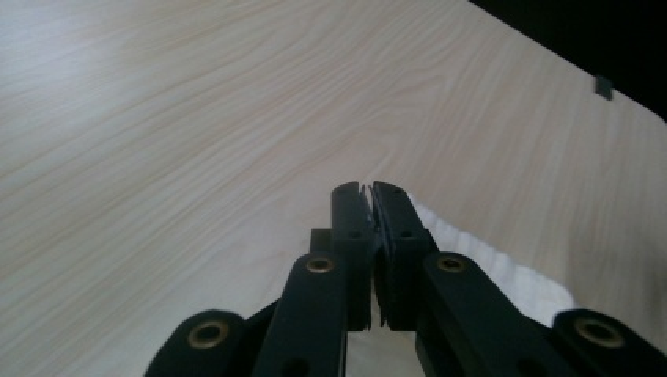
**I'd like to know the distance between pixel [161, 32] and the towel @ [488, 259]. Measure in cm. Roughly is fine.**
Approx. 29 cm

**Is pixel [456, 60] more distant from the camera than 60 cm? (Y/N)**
N

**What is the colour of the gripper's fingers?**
Black.

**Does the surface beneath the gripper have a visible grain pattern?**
Yes, it does.

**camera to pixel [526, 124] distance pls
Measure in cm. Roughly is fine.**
Approx. 32 cm

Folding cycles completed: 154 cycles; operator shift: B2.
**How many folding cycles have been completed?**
154 cycles.

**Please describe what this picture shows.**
The picture shows a black robotic gripper with its fingers close together above a pale wood-grain surface, with a white, ridged, cloth-like item partly hidden behind it.

